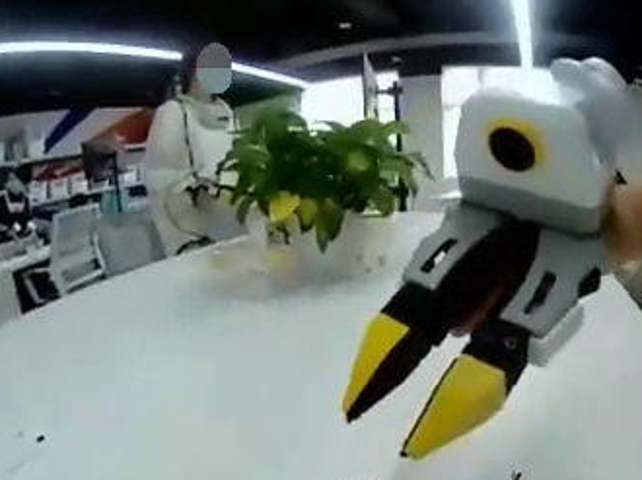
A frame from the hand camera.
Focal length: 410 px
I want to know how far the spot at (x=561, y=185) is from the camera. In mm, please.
158mm
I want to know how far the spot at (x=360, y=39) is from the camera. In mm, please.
4940mm
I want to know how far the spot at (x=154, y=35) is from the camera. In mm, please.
3855mm
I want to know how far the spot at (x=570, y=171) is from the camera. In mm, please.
152mm
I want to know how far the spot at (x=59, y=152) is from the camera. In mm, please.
4958mm
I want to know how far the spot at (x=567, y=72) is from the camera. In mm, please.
166mm
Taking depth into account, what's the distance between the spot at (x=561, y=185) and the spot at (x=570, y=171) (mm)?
8mm
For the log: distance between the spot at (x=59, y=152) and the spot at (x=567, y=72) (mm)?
6294mm
